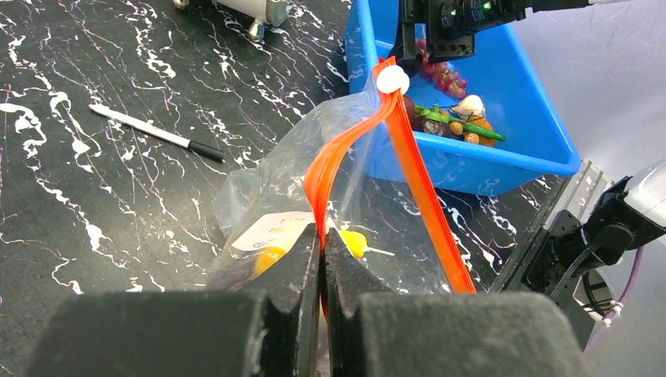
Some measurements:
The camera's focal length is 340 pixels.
depth offset the spot at pixel x=526, y=236 relative to the spot at pixel x=659, y=224: 14.0 centimeters.
depth at the spot at pixel x=148, y=250: 33.9 centimeters.
closest between the spot at pixel x=167, y=310 and the spot at pixel x=257, y=27: The spot at pixel x=167, y=310.
